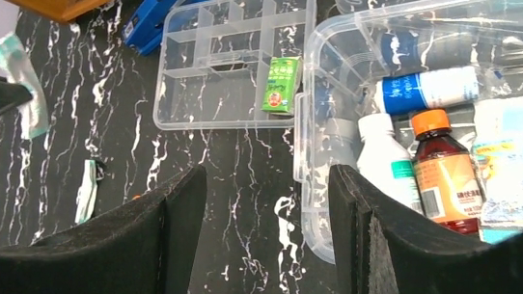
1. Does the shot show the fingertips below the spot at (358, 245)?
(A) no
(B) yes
(A)
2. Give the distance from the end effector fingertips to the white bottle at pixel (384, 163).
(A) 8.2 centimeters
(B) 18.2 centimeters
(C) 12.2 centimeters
(B)
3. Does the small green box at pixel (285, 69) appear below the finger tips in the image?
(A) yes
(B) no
(B)
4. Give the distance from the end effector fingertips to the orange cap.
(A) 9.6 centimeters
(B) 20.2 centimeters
(B)
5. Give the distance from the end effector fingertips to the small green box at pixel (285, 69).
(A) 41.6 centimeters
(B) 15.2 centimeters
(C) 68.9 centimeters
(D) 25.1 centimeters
(D)
